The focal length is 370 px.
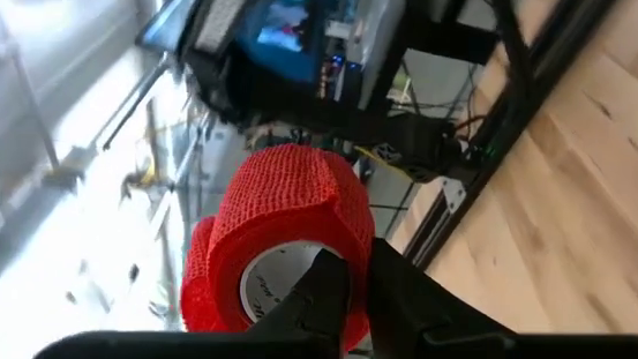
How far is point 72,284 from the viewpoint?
3.39 m

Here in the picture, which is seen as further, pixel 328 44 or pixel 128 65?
pixel 128 65

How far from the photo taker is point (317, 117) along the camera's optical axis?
0.50 metres

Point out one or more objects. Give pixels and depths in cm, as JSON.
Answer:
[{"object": "roll", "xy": [280, 231], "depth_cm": 9.6}]

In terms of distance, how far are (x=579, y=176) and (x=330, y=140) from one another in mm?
299

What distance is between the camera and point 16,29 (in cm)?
262.1

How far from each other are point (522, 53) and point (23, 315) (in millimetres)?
3728

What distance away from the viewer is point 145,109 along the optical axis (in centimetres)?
427.4

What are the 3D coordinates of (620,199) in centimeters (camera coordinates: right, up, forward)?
(28.8, -1.9, 34.9)

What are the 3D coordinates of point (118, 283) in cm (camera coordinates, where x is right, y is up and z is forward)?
(-213.8, -110.7, 394.0)

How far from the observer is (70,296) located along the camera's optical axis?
133.76 inches

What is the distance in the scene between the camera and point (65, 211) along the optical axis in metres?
3.12

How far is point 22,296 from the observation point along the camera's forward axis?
110.82 inches

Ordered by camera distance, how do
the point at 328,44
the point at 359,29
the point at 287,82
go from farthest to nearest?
the point at 359,29 → the point at 328,44 → the point at 287,82

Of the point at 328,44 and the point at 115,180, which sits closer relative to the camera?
the point at 328,44

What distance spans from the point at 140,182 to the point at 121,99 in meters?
0.93

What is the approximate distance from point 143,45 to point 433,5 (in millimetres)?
638

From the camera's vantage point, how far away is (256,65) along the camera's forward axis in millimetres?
482
